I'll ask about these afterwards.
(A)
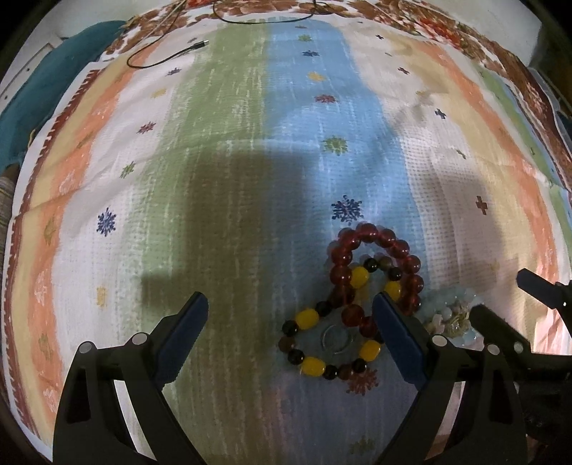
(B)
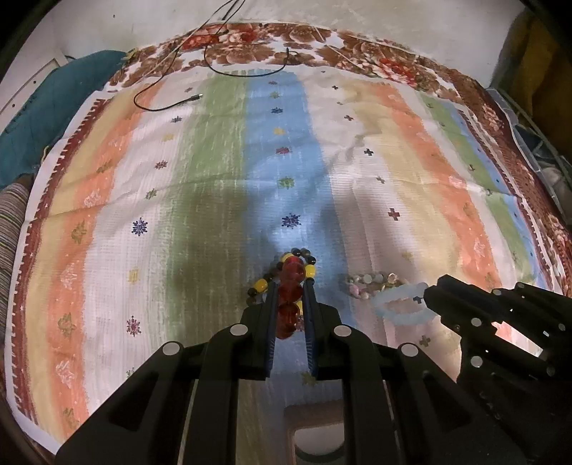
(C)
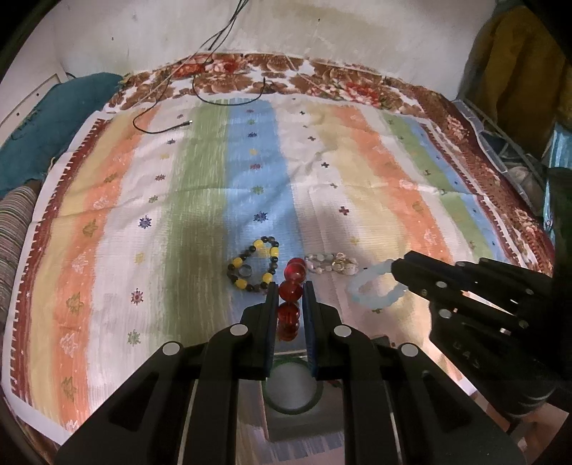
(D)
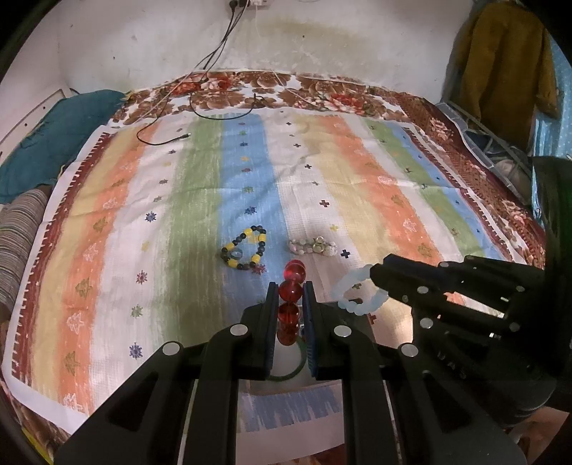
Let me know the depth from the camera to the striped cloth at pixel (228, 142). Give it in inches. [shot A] 6.3
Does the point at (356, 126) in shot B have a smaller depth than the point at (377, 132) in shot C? Yep.
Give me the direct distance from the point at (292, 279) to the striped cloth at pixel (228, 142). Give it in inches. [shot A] 4.6
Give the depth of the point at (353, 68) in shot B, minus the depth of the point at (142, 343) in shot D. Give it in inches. 11.3
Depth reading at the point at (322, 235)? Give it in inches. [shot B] 10.0
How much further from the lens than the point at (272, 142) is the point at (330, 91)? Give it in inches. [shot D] 9.8
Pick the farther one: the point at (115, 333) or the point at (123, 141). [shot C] point at (123, 141)
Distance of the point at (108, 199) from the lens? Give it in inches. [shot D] 14.1
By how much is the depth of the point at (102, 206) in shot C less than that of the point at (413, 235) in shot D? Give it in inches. 4.5
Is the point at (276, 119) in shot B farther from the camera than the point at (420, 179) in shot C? Nope.
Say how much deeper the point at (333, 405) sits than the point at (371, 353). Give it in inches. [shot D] 5.5
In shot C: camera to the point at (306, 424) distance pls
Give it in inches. 7.3
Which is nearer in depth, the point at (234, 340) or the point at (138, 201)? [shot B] point at (234, 340)
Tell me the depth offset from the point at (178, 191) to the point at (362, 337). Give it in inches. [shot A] -0.9
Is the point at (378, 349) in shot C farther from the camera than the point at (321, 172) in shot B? Nope.
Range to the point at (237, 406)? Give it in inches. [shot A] 4.0
